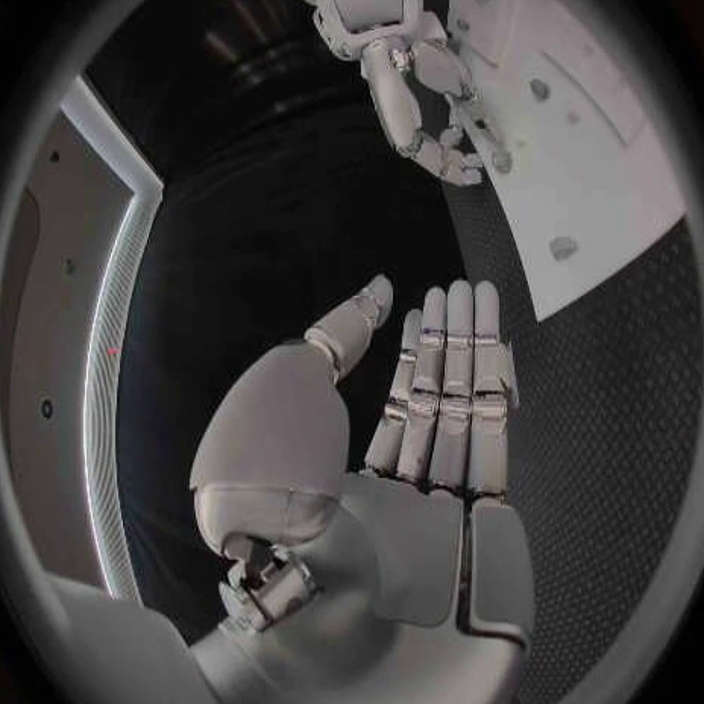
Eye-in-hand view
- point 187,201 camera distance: 41.9 inches
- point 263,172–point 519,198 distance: 47.2 inches
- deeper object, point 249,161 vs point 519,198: Point 249,161
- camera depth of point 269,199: 33.4 inches
